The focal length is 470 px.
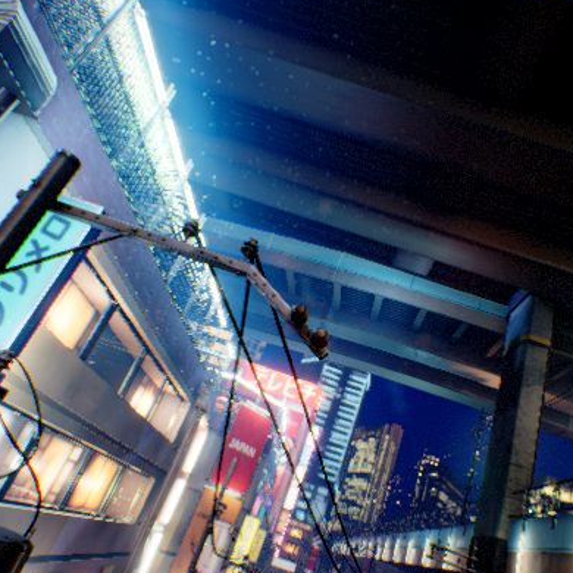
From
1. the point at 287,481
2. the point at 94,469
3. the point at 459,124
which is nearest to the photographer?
the point at 94,469

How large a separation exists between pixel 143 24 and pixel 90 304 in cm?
620

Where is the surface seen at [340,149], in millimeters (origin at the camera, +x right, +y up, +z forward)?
(2890, 6911, 24768)

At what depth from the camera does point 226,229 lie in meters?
36.3

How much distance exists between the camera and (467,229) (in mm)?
24391

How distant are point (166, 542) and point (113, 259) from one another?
1759cm

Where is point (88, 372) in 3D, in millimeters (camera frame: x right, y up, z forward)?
(-4240, -1938, 10754)

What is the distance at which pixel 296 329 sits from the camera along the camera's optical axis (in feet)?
12.6

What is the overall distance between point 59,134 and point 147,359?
8606 mm

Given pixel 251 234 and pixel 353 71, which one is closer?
pixel 353 71

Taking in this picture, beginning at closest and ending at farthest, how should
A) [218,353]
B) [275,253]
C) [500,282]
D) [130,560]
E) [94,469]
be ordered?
[94,469], [130,560], [218,353], [500,282], [275,253]

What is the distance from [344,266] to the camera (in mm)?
33618

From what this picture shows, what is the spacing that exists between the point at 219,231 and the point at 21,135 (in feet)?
95.4

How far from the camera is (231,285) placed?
37.8m

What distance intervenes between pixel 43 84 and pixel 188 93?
1980 cm

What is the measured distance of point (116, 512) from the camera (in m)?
16.8

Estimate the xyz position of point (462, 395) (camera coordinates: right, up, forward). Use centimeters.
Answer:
(1504, -938, 3785)

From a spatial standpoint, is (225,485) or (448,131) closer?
(225,485)

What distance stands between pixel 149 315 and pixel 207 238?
23.7 meters

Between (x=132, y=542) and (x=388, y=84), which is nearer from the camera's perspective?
(x=132, y=542)

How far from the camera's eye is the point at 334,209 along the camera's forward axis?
26245 mm

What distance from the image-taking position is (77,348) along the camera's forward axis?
1204cm

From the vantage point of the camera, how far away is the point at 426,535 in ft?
105
